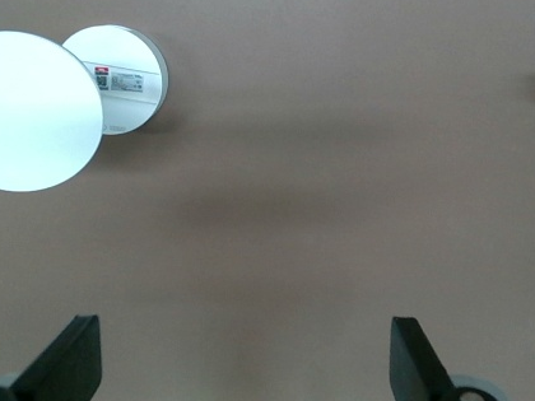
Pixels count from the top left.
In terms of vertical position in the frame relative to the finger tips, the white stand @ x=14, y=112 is further up.
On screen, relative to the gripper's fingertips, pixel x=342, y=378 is lower.
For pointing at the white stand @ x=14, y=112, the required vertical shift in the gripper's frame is up.
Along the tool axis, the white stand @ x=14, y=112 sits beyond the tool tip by 19.5cm.
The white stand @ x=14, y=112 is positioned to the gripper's left.
